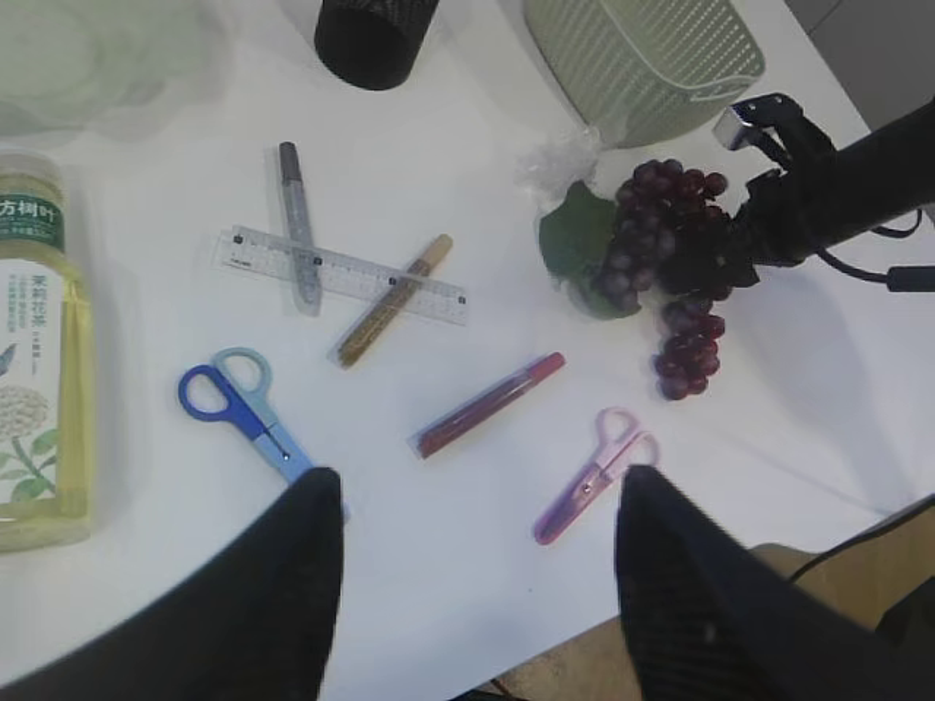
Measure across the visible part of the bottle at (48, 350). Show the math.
Real size ≈ 20.3 cm
Edges: (48, 159), (48, 544)
Apparent size = 544 - 159 = 385 px
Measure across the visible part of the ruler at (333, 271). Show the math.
Real size ≈ 16.7 cm
Edges: (218, 244), (468, 304)
Apparent size = √((468 - 218)² + (304 - 244)²) = 257 px
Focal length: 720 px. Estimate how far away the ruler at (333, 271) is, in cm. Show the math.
Distance from the camera = focal length · real size / apparent size = 720 · 16.7 / 257 = 46.8 cm
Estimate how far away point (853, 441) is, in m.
0.594
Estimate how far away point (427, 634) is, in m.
0.401
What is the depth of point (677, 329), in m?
0.541
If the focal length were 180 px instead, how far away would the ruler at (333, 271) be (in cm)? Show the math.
Distance from the camera = focal length · real size / apparent size = 180 · 16.7 / 257 = 11.7 cm
